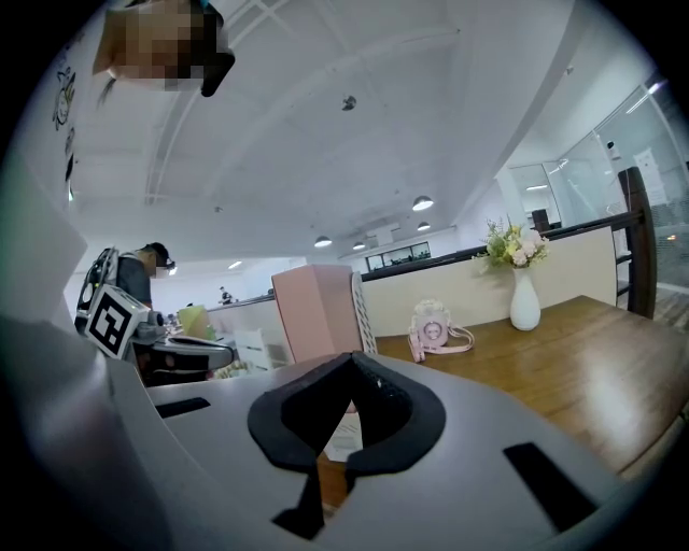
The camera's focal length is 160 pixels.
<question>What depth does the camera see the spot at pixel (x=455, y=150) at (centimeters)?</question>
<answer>251.1 centimeters</answer>
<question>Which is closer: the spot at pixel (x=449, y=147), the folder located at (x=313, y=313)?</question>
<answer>the folder located at (x=313, y=313)</answer>
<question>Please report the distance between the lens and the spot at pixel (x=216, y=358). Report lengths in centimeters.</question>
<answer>16.1 centimeters</answer>
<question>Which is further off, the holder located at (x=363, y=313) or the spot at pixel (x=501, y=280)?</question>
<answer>the spot at pixel (x=501, y=280)</answer>
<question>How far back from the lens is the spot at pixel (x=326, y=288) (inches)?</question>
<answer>8.2 inches</answer>
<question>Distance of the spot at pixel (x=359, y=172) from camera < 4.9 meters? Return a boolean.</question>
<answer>true</answer>
